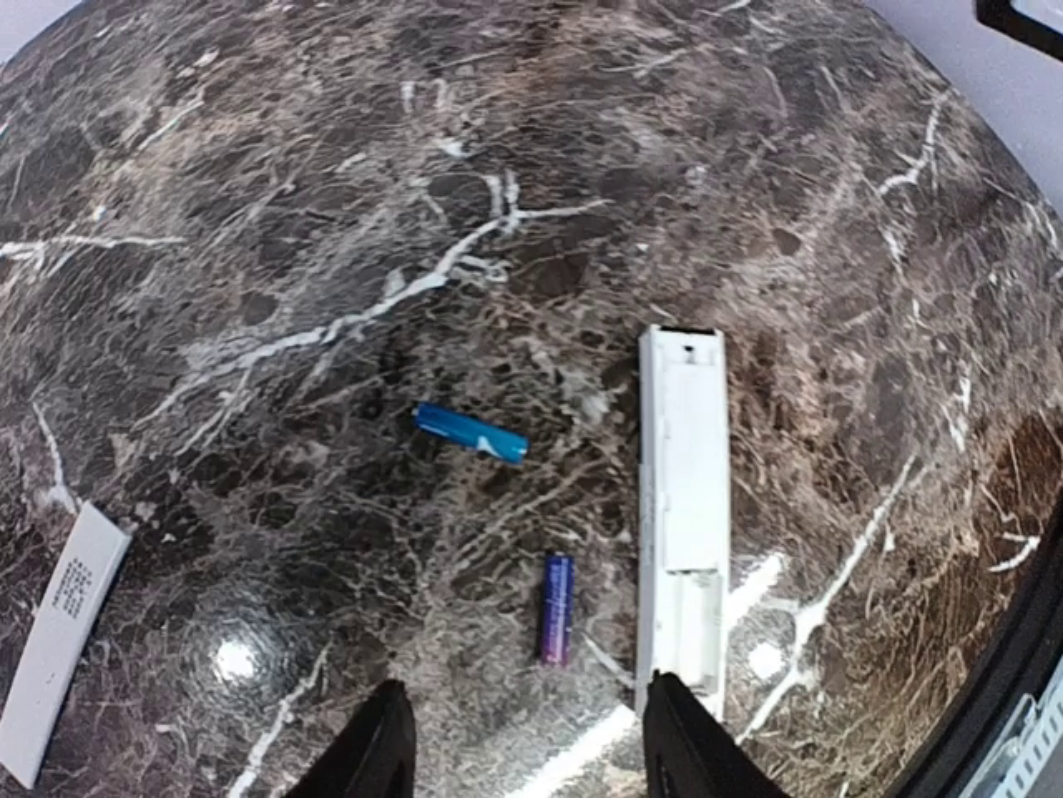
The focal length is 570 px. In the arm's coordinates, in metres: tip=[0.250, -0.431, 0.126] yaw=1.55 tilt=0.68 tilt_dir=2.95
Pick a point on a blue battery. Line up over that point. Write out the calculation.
Blue battery: pixel (555, 640)
Spot straight below the gripper: (489, 622)
Gap right in the image ≈ 0.024 m
Gap up in the image ≈ -0.006 m
Image right, in the arm's axes = (cos(yaw), sin(yaw)) = (cos(1.55), sin(1.55)) = (0.021, 1.000)
Image up, in the arm's axes = (-sin(yaw), cos(yaw)) = (-1.000, 0.021)
Move = gap right * image right + gap up * image up = 0.024 * (0.021, 1.000) + (-0.006) * (-1.000, 0.021) = (0.007, 0.024) m
Target = tip + move = (0.250, -0.431) + (0.007, 0.024) = (0.257, -0.407) m
Distance to move = sqrt(0.007^2 + 0.024^2) = 0.025 m
Lined up before the move (within 0.02 m)? 0.025 >= 0.02, so no
